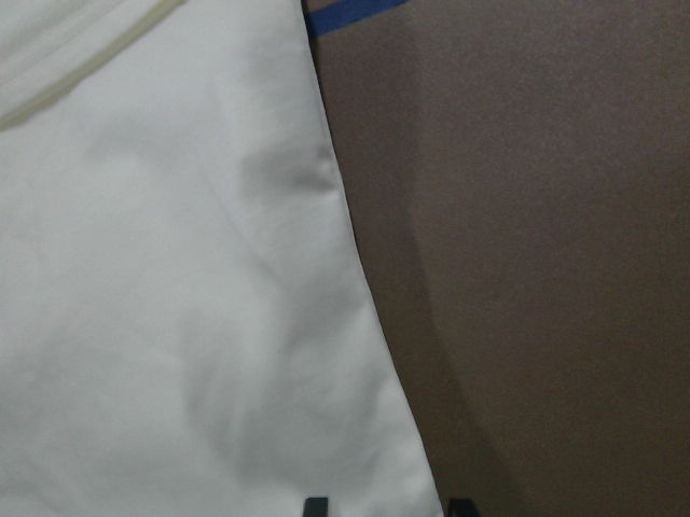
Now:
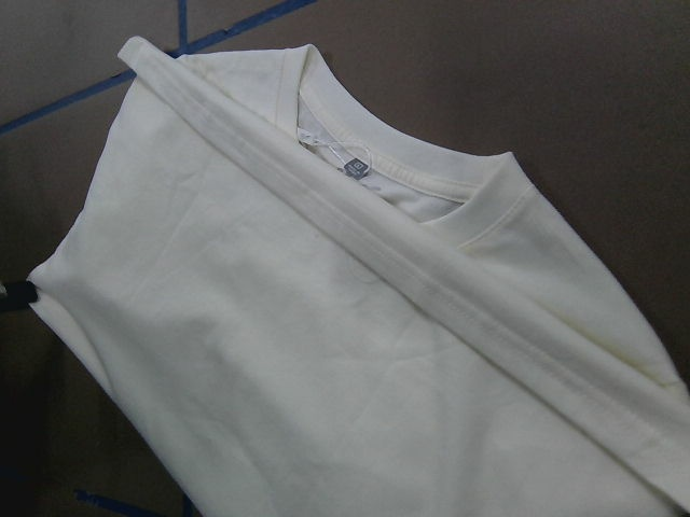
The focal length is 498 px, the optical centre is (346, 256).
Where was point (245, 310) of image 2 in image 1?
out of view
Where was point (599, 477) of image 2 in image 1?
out of view
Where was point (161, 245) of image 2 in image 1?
out of view
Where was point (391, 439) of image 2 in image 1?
out of view
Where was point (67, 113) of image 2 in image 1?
out of view
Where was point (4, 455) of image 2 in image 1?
out of view
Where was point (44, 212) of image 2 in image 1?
out of view
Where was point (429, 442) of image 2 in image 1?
out of view
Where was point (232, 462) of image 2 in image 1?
out of view
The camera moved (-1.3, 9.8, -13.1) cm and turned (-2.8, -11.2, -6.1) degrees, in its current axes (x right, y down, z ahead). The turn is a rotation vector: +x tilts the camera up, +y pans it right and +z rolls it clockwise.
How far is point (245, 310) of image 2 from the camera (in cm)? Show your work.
In image 1: out of view, so can't triangulate
Depth by eye ≈ 33.8 cm
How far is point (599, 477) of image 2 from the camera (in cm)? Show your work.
In image 1: out of view, so can't triangulate
Depth by eye ≈ 24.4 cm
